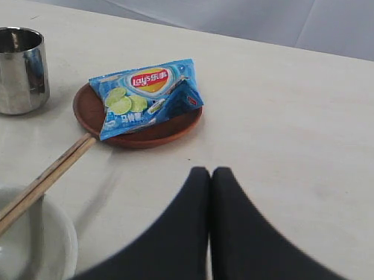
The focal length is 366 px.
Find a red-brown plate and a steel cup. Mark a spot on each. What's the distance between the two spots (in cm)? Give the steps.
Red-brown plate: pixel (146, 132), depth ~ 40.9 cm
Steel cup: pixel (12, 69), depth ~ 38.1 cm
Gap across the image ~ 15.0 cm
Depth gap = 40.9 - 38.1 = 2.8 cm
Total distance = sqrt(gap across the image**2 + depth gap**2) = sqrt(15.0**2 + 2.8**2) = 15.3 cm
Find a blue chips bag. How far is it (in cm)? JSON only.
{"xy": [146, 95], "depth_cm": 39.6}
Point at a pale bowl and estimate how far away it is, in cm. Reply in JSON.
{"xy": [15, 251], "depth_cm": 26.9}
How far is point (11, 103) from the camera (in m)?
0.40
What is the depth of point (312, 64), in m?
0.64
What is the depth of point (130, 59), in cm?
56.2
